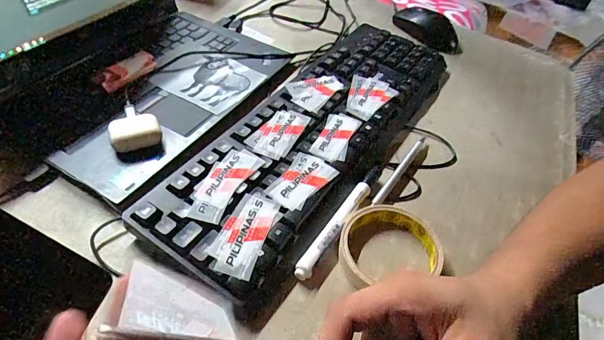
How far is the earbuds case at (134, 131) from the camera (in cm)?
39.7
